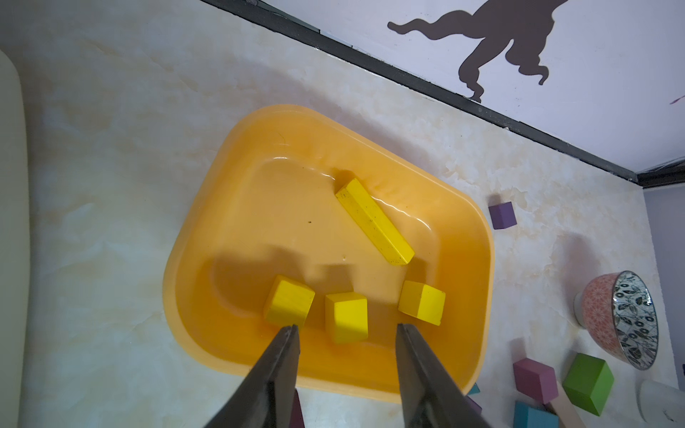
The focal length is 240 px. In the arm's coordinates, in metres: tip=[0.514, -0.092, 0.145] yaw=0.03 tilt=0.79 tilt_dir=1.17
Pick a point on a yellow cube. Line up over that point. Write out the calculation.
Yellow cube: pixel (291, 296)
Spot straight below the gripper: (296, 304)
Error right in the image ≈ -0.005 m
Error up in the image ≈ 0.006 m
Image right, in the arm's axes = (cos(yaw), sin(yaw)) = (cos(0.03), sin(0.03)) = (1.000, 0.030)
Image up, in the arm's axes = (-sin(yaw), cos(yaw)) = (-0.030, 1.000)
Move = error right · image right + error up · image up = -0.005 · (1.000, 0.030) + 0.006 · (-0.030, 1.000) = (-0.005, 0.006) m
New position = tip + move = (0.514, -0.092) + (-0.005, 0.006) = (0.509, -0.086) m
Length of the move = √((-0.005)² + 0.006²) = 0.008 m
Lined up to begin with (within 0.02 m)? 0.008 < 0.02, so yes
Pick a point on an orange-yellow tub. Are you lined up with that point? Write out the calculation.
Orange-yellow tub: pixel (267, 223)
Spot straight below the gripper: (296, 304)
Error right in the image ≈ -0.022 m
Error up in the image ≈ 0.061 m
Image right, in the arm's axes = (cos(yaw), sin(yaw)) = (cos(0.03), sin(0.03)) = (1.000, 0.030)
Image up, in the arm's axes = (-sin(yaw), cos(yaw)) = (-0.030, 1.000)
Move = error right · image right + error up · image up = -0.022 · (1.000, 0.030) + 0.061 · (-0.030, 1.000) = (-0.024, 0.060) m
New position = tip + move = (0.514, -0.092) + (-0.024, 0.060) = (0.490, -0.032) m
Length of the move = √((-0.024)² + 0.060²) = 0.065 m
Lined up (within 0.02 m)? 0.065 ≥ 0.02, so no
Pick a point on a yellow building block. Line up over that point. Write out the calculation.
Yellow building block: pixel (353, 195)
Spot straight below the gripper: (296, 304)
Error right in the image ≈ 0.048 m
Error up in the image ≈ 0.085 m
Image right, in the arm's axes = (cos(yaw), sin(yaw)) = (cos(0.03), sin(0.03)) = (1.000, 0.030)
Image up, in the arm's axes = (-sin(yaw), cos(yaw)) = (-0.030, 1.000)
Move = error right · image right + error up · image up = 0.048 · (1.000, 0.030) + 0.085 · (-0.030, 1.000) = (0.045, 0.086) m
New position = tip + move = (0.514, -0.092) + (0.045, 0.086) = (0.559, -0.006) m
Length of the move = √(0.045² + 0.086²) = 0.097 m
Lined up to begin with (within 0.02 m)? 0.097 ≥ 0.02, so no
